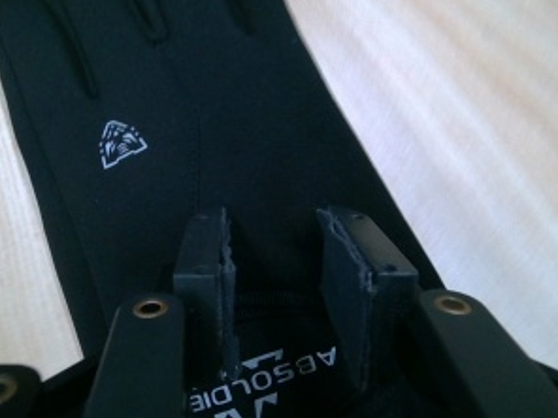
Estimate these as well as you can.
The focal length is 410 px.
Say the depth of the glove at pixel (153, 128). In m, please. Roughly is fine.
~0.12 m.
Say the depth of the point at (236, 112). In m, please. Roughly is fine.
~0.13 m.
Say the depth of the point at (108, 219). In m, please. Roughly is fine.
~0.12 m.
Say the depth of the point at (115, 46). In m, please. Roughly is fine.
~0.14 m.
